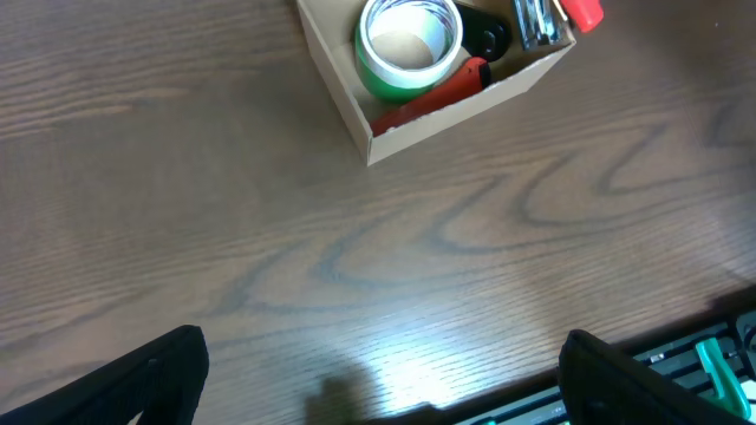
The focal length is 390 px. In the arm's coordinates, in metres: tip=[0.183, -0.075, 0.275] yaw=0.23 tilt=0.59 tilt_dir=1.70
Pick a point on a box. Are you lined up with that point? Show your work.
Box: at (328, 17)
Going straight down, the gripper lands at: (359, 285)
Gap right in the image ≈ -0.034 m
Gap up in the image ≈ 0.257 m
Image right, in the arm's axes = (cos(yaw), sin(yaw)) = (cos(0.23), sin(0.23)) = (0.974, 0.228)
Image up, in the arm's axes = (-sin(yaw), cos(yaw)) = (-0.228, 0.974)
Move = gap right × image right + gap up × image up = -0.034 × (0.974, 0.228) + 0.257 × (-0.228, 0.974) = (-0.092, 0.243) m
Goal = tip + move = (0.183, -0.075) + (-0.092, 0.243) = (0.091, 0.168) m
Distance to move = √((-0.092)² + 0.243²) = 0.260 m
Lined up (within 0.02 m)? 0.260 ≥ 0.02, so no
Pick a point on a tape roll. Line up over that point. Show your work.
Tape roll: at (427, 18)
Going straight down, the gripper lands at: (359, 285)
Gap right in the image ≈ 0.057 m
Gap up in the image ≈ 0.249 m
Image right, in the arm's axes = (cos(yaw), sin(yaw)) = (cos(0.23), sin(0.23)) = (0.974, 0.228)
Image up, in the arm's axes = (-sin(yaw), cos(yaw)) = (-0.228, 0.974)
Move = gap right × image right + gap up × image up = 0.057 × (0.974, 0.228) + 0.249 × (-0.228, 0.974) = (-0.001, 0.256) m
Goal = tip + move = (0.183, -0.075) + (-0.001, 0.256) = (0.182, 0.181) m
Distance to move = √((-0.001)² + 0.256²) = 0.256 m
Already lined up (within 0.02 m)? 0.256 ≥ 0.02, so no
